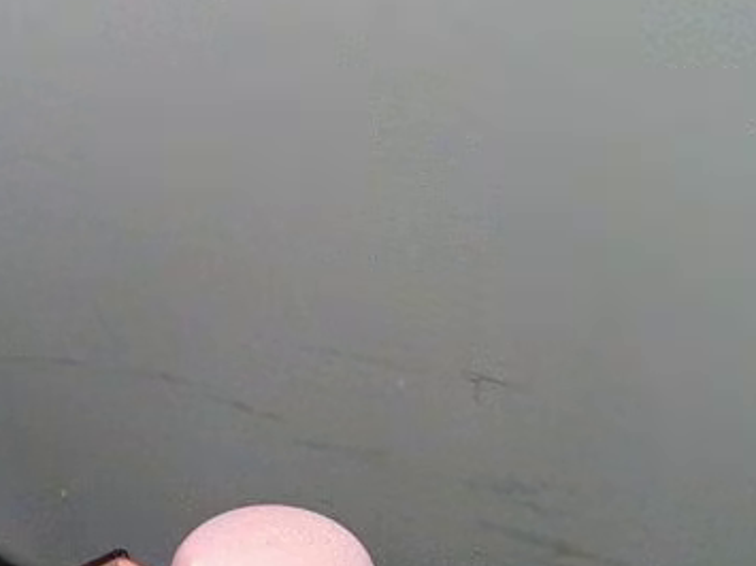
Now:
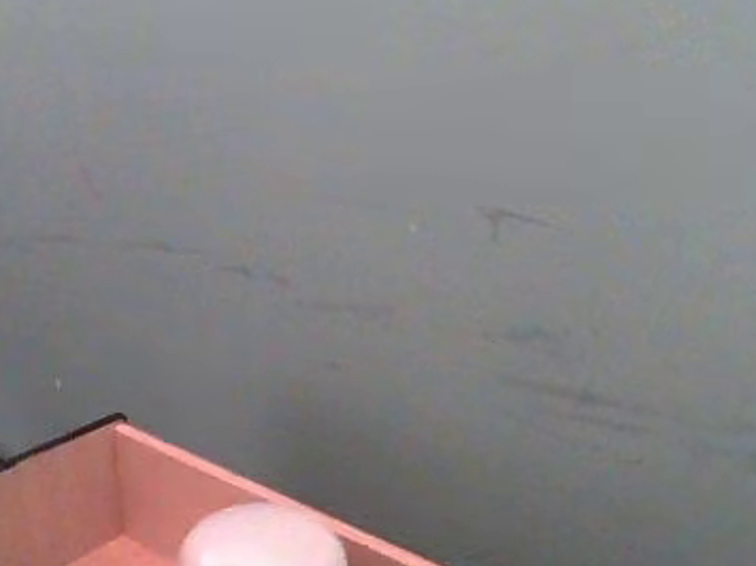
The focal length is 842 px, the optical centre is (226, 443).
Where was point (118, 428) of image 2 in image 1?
[120, 564]
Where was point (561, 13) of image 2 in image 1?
[532, 207]
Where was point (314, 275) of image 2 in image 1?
[308, 416]
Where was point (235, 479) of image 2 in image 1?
out of view
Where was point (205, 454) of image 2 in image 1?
out of view
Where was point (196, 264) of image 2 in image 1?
[197, 396]
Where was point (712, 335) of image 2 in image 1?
[678, 502]
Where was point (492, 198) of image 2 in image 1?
[474, 362]
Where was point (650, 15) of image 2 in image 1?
[612, 217]
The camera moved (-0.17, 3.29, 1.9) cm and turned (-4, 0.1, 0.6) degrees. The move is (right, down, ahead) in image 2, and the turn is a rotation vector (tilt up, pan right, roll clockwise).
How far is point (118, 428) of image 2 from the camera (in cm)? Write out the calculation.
Same point in image 1: (120, 564)
Lens distortion: small
Without the rotation = (120, 564) rotated by (4, -0.1, -0.6) degrees = (120, 506)
Shift in y = 506 − 428 = 78 px
Pixels from centre = 506 − 443 = 63 px
Depth = (focal length × move down − pixels from centre × move ahead) ÷ shift = (842 × 3.29 − 63 × 1.9) ÷ 78 = (2770.18 − 119.7) ÷ 78 = 2650.48 ÷ 78 = 34.0 cm
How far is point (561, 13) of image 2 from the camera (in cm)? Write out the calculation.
Same point in image 1: (532, 207)
Lens distortion: small
Without the rotation = (532, 207) rotated by (4, -0.1, -0.6) degrees = (534, 139)
Shift in y = 139 − 13 = 126 px
Pixels from centre = 139 − 443 = -304 px
Depth = (focal length × move down − pixels from centre × move ahead) ÷ shift = (842 × 3.29 − (-304) × 1.9) ÷ 126 = (2770.18 − (-577.6)) ÷ 126 = 3347.78 ÷ 126 = 26.6 cm
